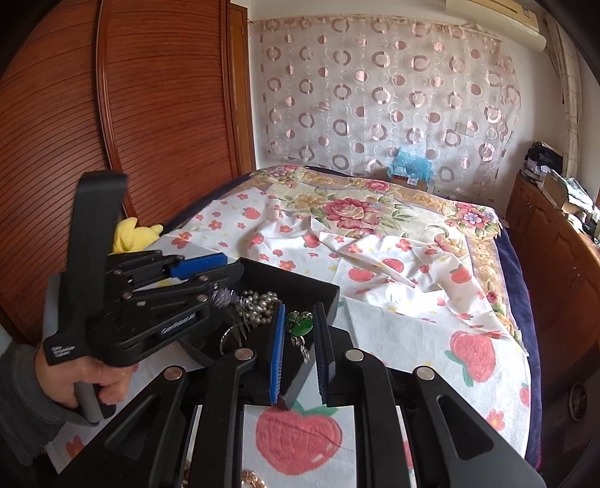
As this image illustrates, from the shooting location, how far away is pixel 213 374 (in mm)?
66

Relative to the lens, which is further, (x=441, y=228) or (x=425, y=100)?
(x=425, y=100)

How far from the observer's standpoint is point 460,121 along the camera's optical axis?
1233mm

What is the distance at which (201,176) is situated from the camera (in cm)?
105.8

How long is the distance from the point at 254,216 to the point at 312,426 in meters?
0.866

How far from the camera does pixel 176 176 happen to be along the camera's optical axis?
0.910 m

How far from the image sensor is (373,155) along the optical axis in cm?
176.1

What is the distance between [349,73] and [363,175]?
35.95 inches

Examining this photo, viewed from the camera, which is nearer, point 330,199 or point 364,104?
point 330,199

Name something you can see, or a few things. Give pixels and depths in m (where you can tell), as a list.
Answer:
- fruit-and-flower printed white bedsheet (431, 338): 0.230 m
- yellow plush toy (133, 235): 0.546 m
- shallow black rectangular tray (300, 285): 0.250 m
- gold-toned chain (251, 479)
- dark chain (298, 327)

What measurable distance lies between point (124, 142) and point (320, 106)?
1590 mm

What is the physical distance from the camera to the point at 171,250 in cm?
38.3

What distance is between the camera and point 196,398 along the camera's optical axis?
62 millimetres

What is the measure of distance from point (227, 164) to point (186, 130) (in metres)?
0.355

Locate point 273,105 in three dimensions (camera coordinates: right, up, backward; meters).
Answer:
(-0.231, 1.359, -1.815)

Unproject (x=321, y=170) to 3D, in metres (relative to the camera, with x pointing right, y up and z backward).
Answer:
(0.143, 0.511, -1.374)

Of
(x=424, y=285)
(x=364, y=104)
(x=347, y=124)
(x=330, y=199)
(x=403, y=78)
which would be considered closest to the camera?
(x=424, y=285)

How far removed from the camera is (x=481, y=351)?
202mm
